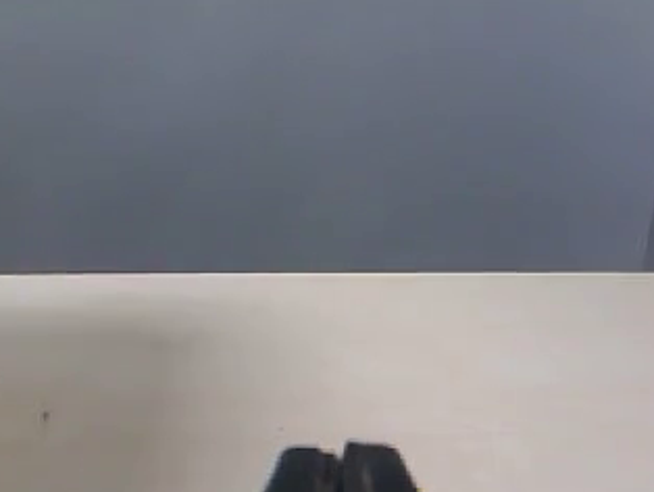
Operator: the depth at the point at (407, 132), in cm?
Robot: 103.2
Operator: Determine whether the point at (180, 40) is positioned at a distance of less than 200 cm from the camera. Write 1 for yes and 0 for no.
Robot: 1
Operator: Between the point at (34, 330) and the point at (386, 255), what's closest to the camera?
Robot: point at (34, 330)
